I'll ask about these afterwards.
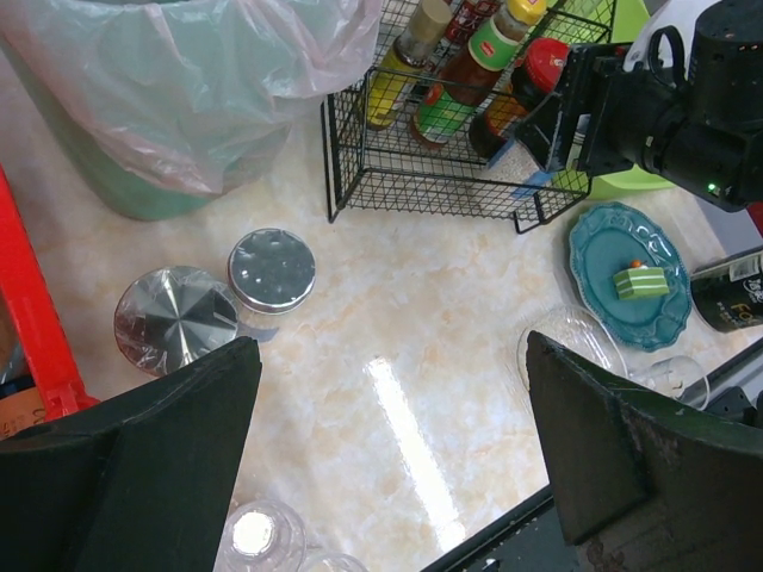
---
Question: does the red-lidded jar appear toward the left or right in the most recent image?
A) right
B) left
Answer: A

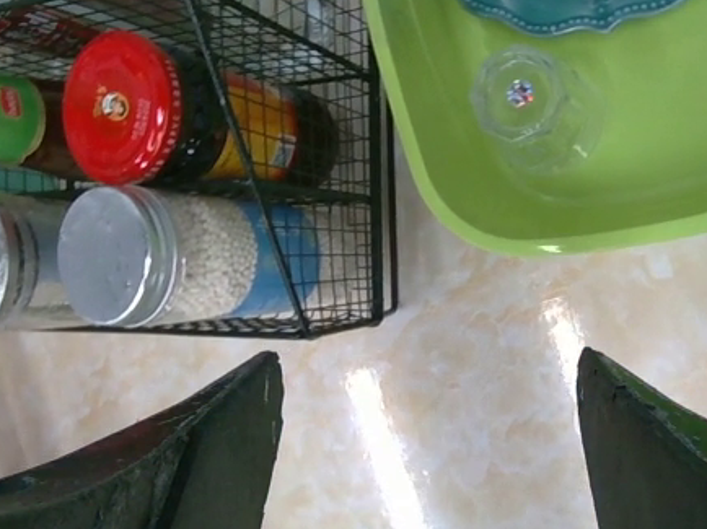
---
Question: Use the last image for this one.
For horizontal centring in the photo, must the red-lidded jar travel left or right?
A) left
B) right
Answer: B

